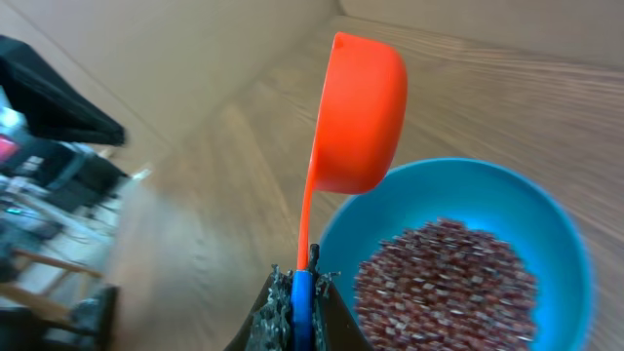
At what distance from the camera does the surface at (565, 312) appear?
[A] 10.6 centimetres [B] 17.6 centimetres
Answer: [B] 17.6 centimetres
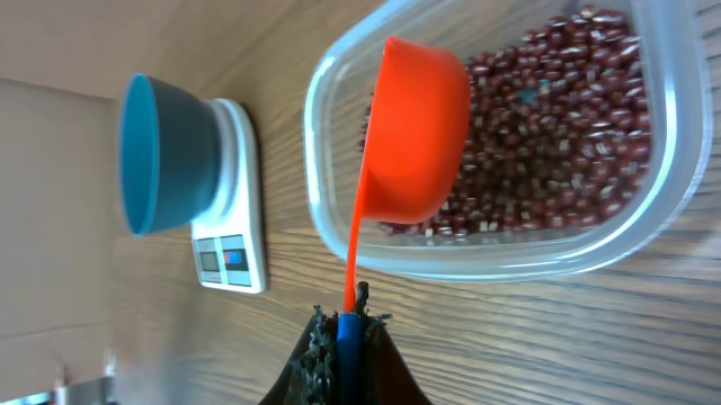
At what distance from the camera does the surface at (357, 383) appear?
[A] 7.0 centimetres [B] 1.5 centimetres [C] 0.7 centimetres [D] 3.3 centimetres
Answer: [A] 7.0 centimetres
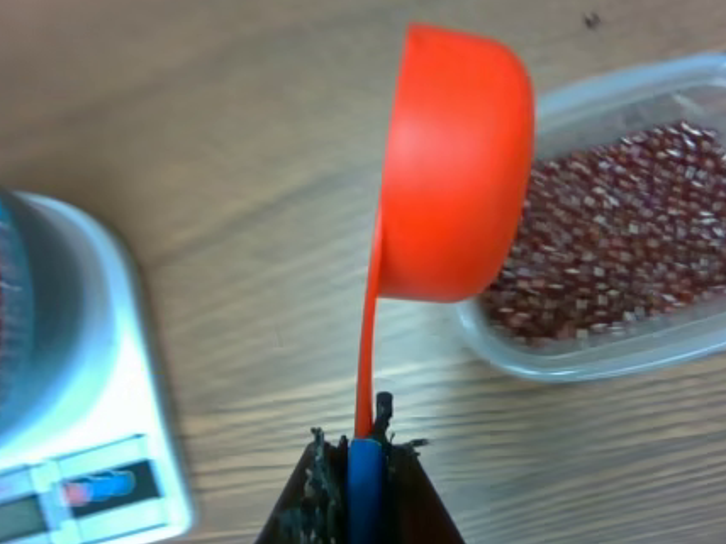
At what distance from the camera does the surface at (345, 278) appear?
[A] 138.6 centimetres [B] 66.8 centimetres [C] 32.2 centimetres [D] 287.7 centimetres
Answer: [C] 32.2 centimetres
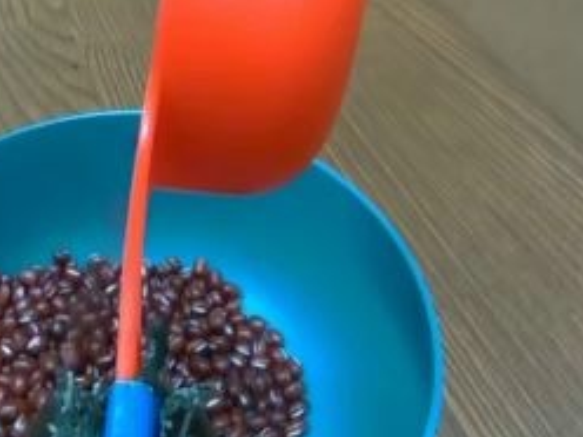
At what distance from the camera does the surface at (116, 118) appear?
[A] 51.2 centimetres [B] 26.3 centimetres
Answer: [B] 26.3 centimetres
